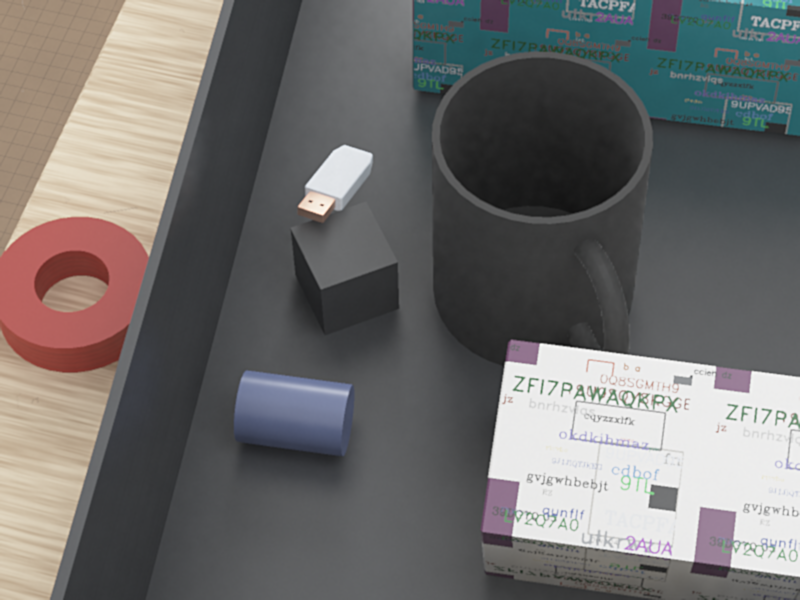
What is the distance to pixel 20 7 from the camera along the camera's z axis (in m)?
1.940

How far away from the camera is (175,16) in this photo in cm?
100.9

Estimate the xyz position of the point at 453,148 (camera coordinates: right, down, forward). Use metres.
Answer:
(0.022, -0.062, 0.868)

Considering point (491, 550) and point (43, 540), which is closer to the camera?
point (491, 550)

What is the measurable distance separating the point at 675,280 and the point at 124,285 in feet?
0.772

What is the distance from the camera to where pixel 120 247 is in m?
0.908

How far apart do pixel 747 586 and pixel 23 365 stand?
319 millimetres

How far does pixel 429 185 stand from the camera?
3.100 feet

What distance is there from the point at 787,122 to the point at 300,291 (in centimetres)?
23.0

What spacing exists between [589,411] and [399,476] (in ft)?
0.359

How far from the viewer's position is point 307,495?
856 mm

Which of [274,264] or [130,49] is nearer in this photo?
[274,264]

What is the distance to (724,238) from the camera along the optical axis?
36.44 inches

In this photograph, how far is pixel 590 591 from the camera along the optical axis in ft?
2.723

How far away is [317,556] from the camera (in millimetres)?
841

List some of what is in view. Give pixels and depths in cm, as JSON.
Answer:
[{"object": "mug", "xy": [538, 166], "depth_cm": 90.9}, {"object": "cylinder", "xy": [294, 413], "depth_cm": 84.7}]

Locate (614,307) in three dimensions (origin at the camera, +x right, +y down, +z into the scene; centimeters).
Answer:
(8.2, 0.3, 80.8)

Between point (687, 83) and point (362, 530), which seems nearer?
point (362, 530)
